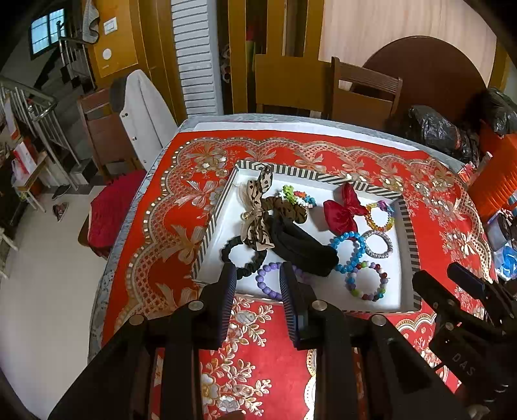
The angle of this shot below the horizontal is 53°.
